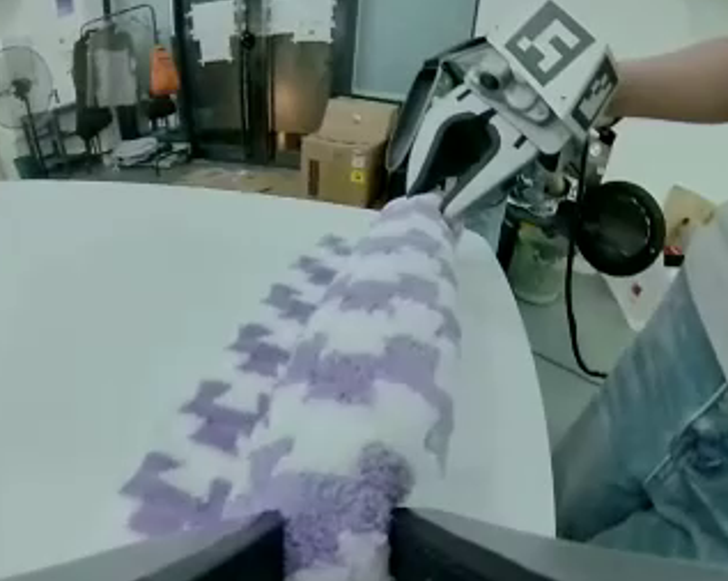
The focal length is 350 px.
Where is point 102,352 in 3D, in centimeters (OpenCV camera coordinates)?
(-18.1, 3.7, 20.4)

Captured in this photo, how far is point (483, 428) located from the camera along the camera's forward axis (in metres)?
0.20

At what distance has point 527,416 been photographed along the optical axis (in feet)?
0.68

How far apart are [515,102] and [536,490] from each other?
278 mm

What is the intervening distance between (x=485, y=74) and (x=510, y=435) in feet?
0.90

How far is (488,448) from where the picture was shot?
0.18 m

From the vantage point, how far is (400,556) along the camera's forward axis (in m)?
0.08

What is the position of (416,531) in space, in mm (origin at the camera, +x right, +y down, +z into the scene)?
(15, 61, 76)

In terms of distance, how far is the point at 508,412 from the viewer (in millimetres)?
209

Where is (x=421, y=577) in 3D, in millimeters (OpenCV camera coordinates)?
(16, 70, 69)

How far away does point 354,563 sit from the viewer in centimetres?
8.1

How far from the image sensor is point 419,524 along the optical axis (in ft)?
0.26

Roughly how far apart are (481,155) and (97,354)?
0.36 m

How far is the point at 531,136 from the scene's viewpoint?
0.879 feet

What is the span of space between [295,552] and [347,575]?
0.02 m

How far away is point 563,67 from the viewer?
22.7 centimetres

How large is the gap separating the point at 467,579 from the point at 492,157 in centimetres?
30.0
